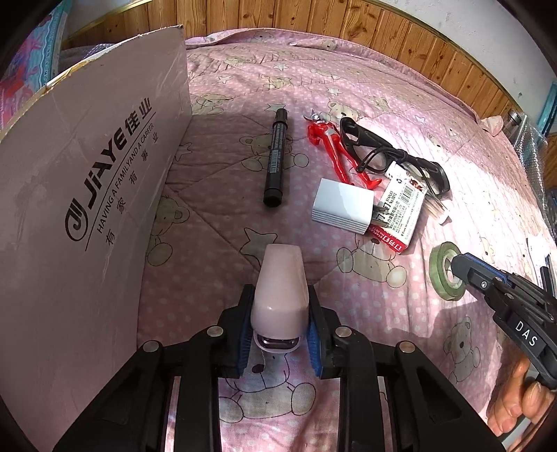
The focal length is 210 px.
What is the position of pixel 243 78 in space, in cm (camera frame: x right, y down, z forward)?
(-5.6, -25.1, 27.1)

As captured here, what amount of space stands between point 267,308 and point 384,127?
0.281 meters

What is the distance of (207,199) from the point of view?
0.520 ft

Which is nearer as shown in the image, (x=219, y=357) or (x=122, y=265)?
(x=219, y=357)

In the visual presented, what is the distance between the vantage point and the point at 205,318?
11.8 cm

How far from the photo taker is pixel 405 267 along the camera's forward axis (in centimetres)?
14.7

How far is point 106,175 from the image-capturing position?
7.9 centimetres

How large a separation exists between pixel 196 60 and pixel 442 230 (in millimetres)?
494

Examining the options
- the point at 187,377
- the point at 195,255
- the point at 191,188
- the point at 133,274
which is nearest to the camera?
the point at 187,377

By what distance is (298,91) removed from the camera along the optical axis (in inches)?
10.25

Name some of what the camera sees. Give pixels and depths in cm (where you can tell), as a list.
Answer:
- red toy (331, 150): 18.9 cm
- black pen (275, 156): 17.2 cm
- big cardboard box (87, 195)
- staple box (400, 212): 15.4 cm
- white plug (343, 205): 14.3 cm
- small pink stapler (280, 296): 9.1 cm

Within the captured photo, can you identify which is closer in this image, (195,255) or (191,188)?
(195,255)

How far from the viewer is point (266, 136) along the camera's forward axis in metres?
0.201

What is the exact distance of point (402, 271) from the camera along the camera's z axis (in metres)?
0.145

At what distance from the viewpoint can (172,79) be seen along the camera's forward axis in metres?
0.130

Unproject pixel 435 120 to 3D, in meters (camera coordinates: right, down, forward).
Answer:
(0.331, -0.244, 0.310)

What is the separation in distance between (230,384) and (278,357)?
1.30 inches

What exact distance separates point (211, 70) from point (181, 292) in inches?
14.64
